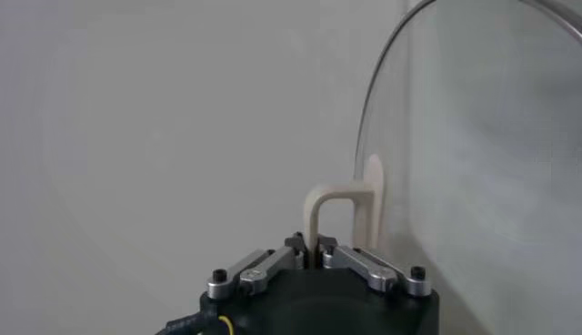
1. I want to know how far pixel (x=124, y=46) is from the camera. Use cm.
About 45.5 cm.
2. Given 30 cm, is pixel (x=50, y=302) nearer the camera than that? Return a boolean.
False
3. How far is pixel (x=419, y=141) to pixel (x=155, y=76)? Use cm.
About 42.3 cm.
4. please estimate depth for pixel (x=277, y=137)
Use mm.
About 499 mm.
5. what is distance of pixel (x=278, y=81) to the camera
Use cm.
About 47.8 cm.
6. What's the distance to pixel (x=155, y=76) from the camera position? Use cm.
About 46.7 cm.
